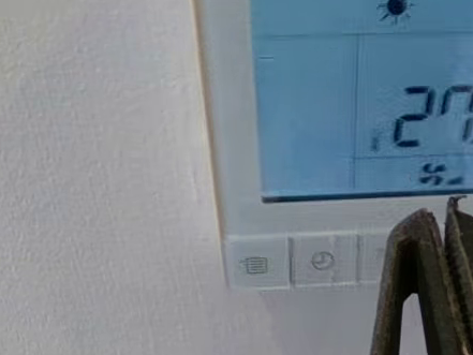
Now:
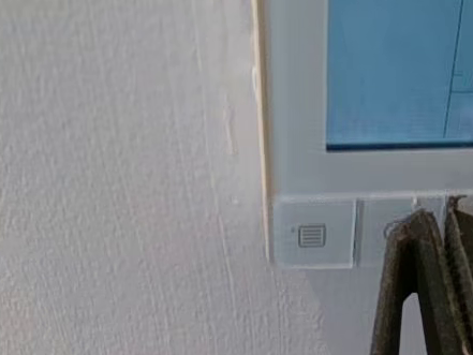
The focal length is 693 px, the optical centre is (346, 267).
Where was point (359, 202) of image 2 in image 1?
[290, 239]
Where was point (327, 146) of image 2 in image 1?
[263, 198]
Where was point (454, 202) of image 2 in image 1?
[362, 238]
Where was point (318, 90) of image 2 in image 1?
[253, 159]
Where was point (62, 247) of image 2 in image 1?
[67, 274]
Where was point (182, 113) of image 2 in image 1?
[157, 172]
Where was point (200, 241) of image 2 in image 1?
[174, 268]
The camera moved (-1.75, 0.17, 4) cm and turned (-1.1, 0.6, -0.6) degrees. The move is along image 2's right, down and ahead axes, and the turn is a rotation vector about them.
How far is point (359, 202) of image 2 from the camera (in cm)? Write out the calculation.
Match in image 1: (290, 239)
Lens distortion: small
Without the rotation = (290, 239) rotated by (1.1, -0.6, 0.6) degrees = (283, 225)
Disparity in x = 283 − 359 = -76 px
Pixels from centre = 283 − 346 = -63 px
Depth = (focal length × move right − pixels from centre × move ahead) / disparity = (693 × (-1.75) − (-63) × 4) / (-76) = (-1212.75 − (-252)) / (-76) = -960.75 / (-76) = 12.6 cm
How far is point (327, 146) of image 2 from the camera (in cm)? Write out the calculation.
Match in image 1: (263, 198)
Lens distortion: small
Without the rotation = (263, 198) rotated by (1.1, -0.6, 0.6) degrees = (256, 184)
Disparity in x = 256 − 327 = -71 px
Pixels from centre = 256 − 346 = -90 px
Depth = (focal length × move right − pixels from centre × move ahead) / disparity = (693 × (-1.75) − (-90) × 4) / (-71) = (-1212.75 − (-360)) / (-71) = -852.75 / (-71) = 12.0 cm
